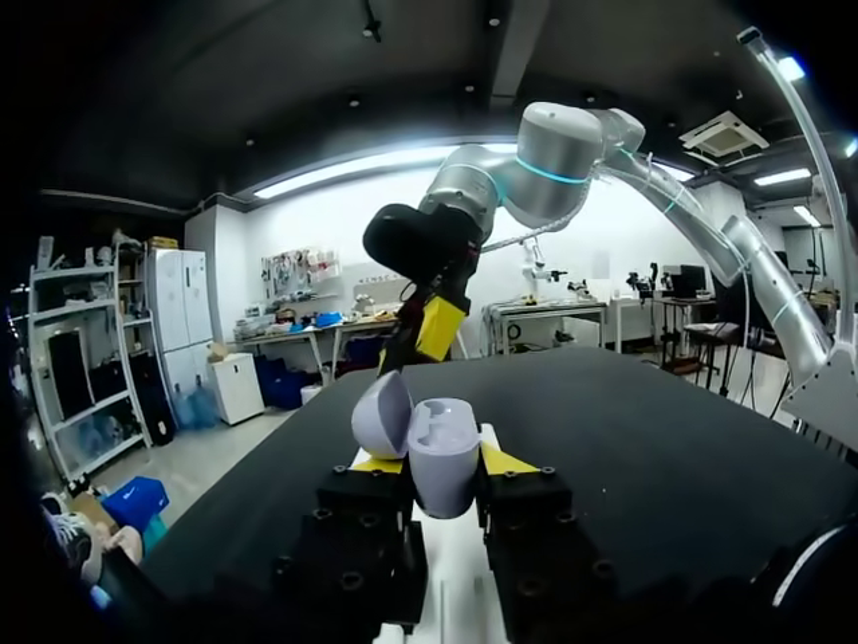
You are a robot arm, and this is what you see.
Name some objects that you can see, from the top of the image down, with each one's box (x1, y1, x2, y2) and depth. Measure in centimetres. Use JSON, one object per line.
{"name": "white workbench", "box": [610, 295, 656, 353], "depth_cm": 253.9}
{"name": "white workbench", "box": [489, 301, 607, 356], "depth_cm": 234.9}
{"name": "white workbench", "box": [326, 318, 397, 381], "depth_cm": 267.4}
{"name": "white workbench", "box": [233, 329, 323, 373], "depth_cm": 263.0}
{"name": "cardboard box", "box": [208, 342, 231, 364], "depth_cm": 203.9}
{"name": "white cabinet", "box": [209, 353, 264, 425], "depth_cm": 205.3}

